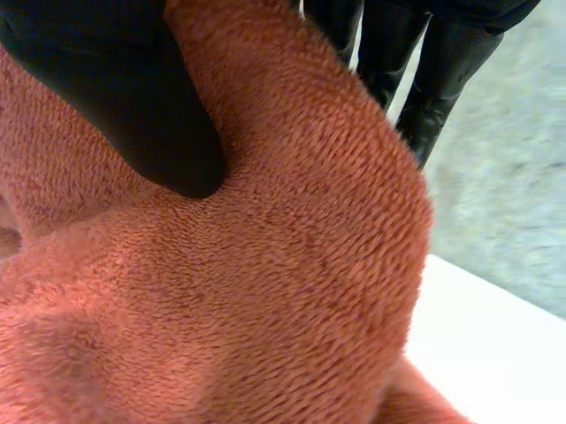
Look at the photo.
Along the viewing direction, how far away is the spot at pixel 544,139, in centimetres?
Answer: approx. 41.9 centimetres
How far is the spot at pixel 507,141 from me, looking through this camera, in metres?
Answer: approx. 0.443 metres
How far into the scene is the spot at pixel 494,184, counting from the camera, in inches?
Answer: approx. 17.8 inches
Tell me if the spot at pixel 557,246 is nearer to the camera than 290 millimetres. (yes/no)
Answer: no
